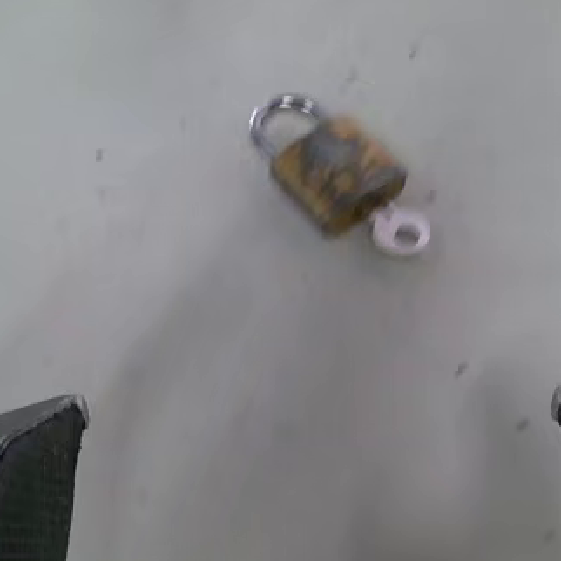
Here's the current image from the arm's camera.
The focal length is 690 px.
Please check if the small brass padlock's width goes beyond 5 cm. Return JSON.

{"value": false}

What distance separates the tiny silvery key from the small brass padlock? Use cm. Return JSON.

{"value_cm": 1.9}

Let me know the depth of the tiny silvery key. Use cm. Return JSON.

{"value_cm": 14.8}

